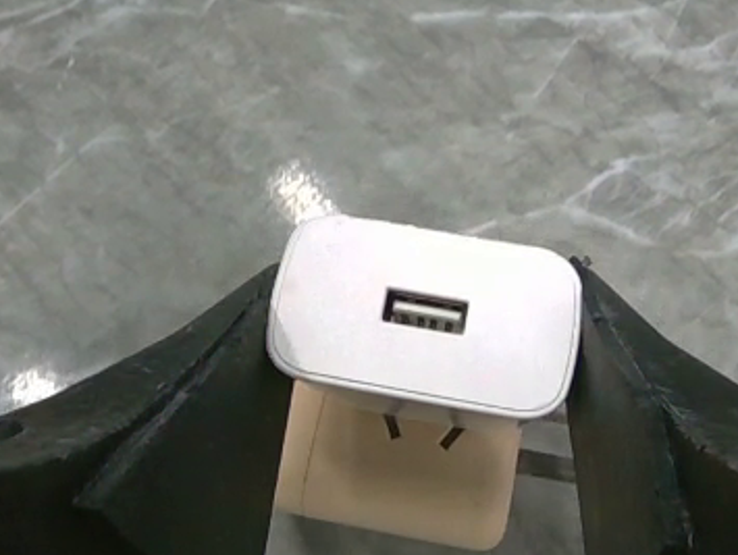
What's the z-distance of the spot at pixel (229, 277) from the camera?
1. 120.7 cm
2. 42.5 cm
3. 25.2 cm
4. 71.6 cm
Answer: 3.
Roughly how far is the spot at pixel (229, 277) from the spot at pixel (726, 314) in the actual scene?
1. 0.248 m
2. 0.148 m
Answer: 2.
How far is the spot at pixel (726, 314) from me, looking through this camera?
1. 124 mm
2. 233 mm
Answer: 2.
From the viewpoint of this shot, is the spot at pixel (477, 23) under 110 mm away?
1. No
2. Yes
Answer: 1.
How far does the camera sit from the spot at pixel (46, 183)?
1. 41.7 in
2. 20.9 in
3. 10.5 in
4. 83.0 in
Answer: 3.
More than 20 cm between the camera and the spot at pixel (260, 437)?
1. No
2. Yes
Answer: 1.
